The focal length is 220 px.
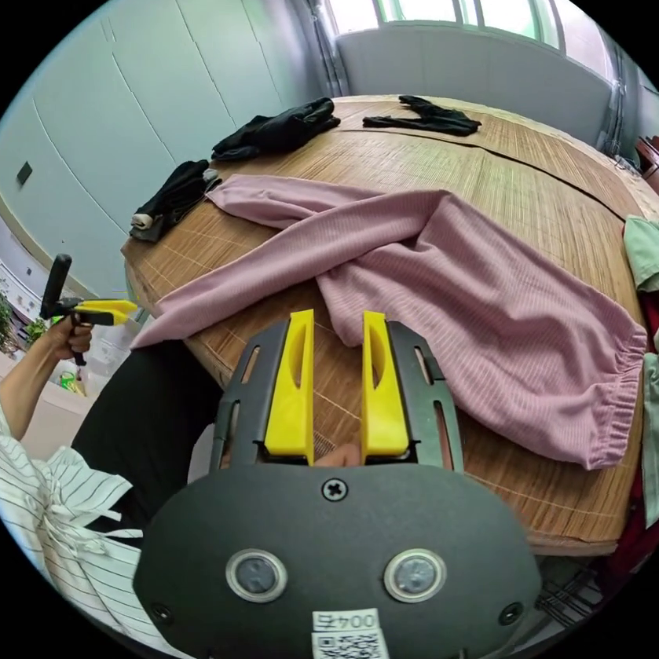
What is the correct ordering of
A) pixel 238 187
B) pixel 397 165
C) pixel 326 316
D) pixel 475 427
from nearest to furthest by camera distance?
pixel 475 427
pixel 326 316
pixel 397 165
pixel 238 187

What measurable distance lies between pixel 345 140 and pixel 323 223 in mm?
516

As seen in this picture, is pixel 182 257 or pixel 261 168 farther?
pixel 261 168

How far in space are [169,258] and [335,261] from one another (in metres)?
0.483

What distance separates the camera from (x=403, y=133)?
0.481m

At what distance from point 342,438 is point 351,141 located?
0.740 metres

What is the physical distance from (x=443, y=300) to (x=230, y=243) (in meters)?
0.397

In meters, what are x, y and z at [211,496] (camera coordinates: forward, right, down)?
(0.042, -0.031, 0.043)

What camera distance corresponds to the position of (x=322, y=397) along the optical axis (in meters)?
0.220

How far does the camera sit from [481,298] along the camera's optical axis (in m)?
0.194

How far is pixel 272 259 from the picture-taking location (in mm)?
289

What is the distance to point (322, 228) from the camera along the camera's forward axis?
27.6 centimetres

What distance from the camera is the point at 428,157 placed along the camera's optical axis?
39.1 centimetres

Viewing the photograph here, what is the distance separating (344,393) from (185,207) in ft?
2.474

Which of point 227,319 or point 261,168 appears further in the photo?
point 261,168

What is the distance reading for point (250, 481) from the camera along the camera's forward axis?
1.84 inches

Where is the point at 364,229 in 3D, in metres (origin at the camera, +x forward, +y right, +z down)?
(0.264, 0.045, -0.129)

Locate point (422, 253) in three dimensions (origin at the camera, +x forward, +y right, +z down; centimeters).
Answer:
(23.2, 10.9, -8.8)

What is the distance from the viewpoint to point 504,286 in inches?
7.44

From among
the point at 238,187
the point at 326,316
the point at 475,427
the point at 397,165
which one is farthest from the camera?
the point at 238,187

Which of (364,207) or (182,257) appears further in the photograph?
(182,257)

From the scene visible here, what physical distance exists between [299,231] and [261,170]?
1.608 feet

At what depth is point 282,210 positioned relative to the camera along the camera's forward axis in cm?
34.5
